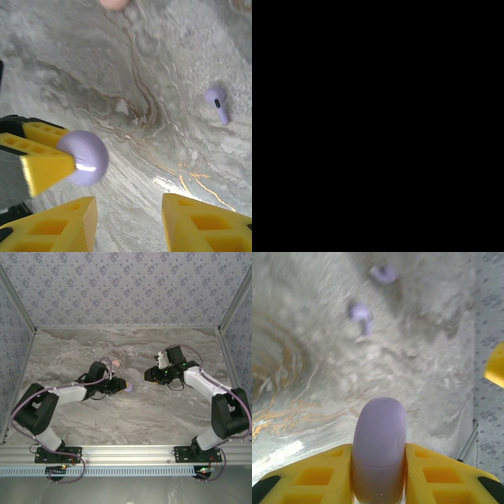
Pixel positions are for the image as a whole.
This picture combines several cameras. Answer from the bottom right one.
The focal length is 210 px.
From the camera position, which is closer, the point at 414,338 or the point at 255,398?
the point at 255,398

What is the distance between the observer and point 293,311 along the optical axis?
0.442 feet

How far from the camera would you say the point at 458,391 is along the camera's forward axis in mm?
460

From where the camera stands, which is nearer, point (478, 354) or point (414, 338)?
point (414, 338)

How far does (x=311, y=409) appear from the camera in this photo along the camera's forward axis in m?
0.151

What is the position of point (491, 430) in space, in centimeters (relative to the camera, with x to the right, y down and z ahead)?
(36.4, 16.7, 66.0)

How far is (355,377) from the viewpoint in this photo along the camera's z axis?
187mm

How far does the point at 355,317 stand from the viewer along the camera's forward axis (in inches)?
6.86

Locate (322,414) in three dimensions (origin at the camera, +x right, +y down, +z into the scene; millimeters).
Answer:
(-43, 29, 160)

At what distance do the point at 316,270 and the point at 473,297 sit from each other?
0.494 m

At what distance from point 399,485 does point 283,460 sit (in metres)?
0.092

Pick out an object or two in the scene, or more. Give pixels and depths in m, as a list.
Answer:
- purple case (379, 428): 0.077 m

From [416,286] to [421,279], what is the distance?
0.019m

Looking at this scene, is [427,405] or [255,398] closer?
[255,398]

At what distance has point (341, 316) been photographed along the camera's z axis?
0.169m

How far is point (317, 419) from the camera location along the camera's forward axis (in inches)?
6.13

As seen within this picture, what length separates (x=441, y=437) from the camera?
390mm

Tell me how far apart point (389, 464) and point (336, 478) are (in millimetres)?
20
